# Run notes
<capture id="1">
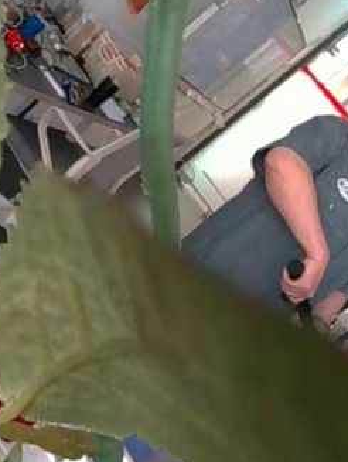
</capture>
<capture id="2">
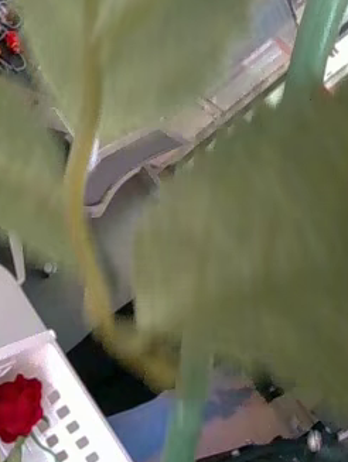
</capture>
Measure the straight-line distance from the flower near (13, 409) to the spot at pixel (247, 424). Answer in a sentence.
distance from the flower near (13, 409) to the spot at pixel (247, 424) is roughly 10.5 feet

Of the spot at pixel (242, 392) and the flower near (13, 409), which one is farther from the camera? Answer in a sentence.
Of the flower near (13, 409) and the spot at pixel (242, 392), the one with the larger depth is the spot at pixel (242, 392).

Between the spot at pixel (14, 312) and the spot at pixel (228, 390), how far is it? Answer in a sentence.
Measured point to point, the spot at pixel (228, 390) and the spot at pixel (14, 312) are 10.0 feet apart.

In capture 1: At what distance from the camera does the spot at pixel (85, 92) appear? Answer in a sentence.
In camera coordinates, the spot at pixel (85, 92) has a depth of 8.2 feet.

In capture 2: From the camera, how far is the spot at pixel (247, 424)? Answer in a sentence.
The spot at pixel (247, 424) lies at roughly 12.0 feet from the camera.

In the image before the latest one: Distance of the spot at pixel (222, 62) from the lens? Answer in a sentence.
The spot at pixel (222, 62) sits 14.6 feet from the camera.

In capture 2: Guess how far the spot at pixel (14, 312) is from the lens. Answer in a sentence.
From the lens, the spot at pixel (14, 312) is about 3.2 feet away.

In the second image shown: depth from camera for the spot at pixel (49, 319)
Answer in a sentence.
The scene depth at the spot at pixel (49, 319) is 8.2 feet.

